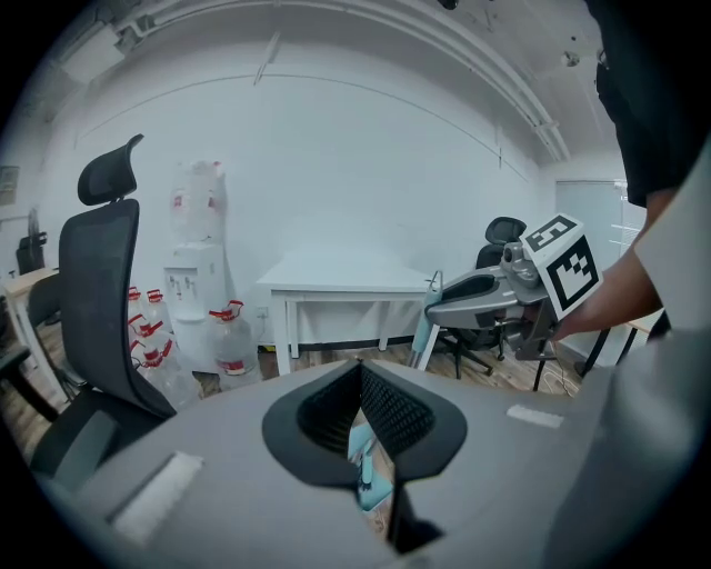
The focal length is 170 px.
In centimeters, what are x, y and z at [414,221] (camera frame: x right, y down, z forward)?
(45.3, -45.8, 122.8)

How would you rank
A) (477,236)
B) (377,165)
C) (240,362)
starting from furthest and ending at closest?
(477,236) → (377,165) → (240,362)

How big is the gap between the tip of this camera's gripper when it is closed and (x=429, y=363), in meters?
1.510

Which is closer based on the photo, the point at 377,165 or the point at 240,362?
the point at 240,362

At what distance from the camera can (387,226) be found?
118.3cm

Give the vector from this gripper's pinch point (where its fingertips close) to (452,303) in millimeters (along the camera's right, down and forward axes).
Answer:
(99, -27, 62)

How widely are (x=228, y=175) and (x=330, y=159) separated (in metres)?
0.678

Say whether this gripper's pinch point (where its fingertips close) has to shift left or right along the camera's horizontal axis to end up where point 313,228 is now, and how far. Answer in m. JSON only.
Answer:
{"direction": "left", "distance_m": 0.290}

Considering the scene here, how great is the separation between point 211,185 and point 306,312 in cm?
103.4

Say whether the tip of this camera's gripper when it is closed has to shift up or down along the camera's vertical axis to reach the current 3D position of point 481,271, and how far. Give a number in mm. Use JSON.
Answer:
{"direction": "up", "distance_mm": 65}

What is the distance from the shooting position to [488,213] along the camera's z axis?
1413 mm

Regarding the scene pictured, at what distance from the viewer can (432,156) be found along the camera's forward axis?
43.73 inches

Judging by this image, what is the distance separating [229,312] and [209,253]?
0.357 meters

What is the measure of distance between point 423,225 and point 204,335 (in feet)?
5.571

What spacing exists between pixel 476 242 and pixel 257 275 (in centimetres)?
195.3

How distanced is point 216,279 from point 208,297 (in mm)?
130

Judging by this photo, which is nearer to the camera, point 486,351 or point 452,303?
point 452,303

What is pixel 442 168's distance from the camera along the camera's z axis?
1.160m

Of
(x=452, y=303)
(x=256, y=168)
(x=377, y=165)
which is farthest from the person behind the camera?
(x=377, y=165)

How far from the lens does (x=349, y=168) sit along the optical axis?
3.288 feet

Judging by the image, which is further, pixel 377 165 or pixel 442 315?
pixel 377 165

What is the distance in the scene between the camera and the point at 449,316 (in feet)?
0.555

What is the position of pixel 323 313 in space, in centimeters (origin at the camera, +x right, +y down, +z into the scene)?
(-24.6, 25.2, 123.0)

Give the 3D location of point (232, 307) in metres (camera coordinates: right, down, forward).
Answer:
(-0.714, 0.156, 0.832)

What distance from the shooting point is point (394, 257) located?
1.265 m

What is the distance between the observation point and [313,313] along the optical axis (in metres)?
1.208

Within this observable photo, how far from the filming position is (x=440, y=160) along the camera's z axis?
113.8 cm
